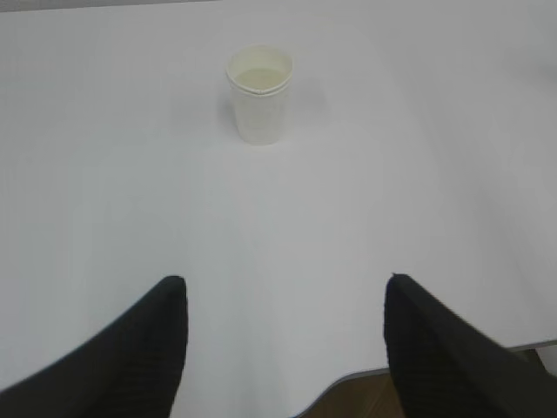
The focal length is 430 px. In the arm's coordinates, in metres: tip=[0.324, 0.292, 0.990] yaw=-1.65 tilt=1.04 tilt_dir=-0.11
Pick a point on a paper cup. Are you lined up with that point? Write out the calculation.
Paper cup: pixel (259, 93)
Going straight down, the gripper lands: below the picture
Offset right in the picture ~ -0.015 m
Offset up in the picture ~ 0.277 m
Picture right, in the arm's axes = (cos(yaw), sin(yaw)) = (cos(-1.65), sin(-1.65)) = (-0.079, -0.997)
Picture up, in the arm's axes = (-sin(yaw), cos(yaw)) = (0.997, -0.079)
Move = offset right * picture right + offset up * picture up = -0.015 * (-0.079, -0.997) + 0.277 * (0.997, -0.079) = (0.277, -0.007) m
Goal = tip + move = (0.324, 0.292) + (0.277, -0.007) = (0.601, 0.285) m
Distance to move = sqrt(0.277**2 + (-0.007)**2) = 0.277 m
Lined up (within 0.02 m)? 0.277 >= 0.02, so no
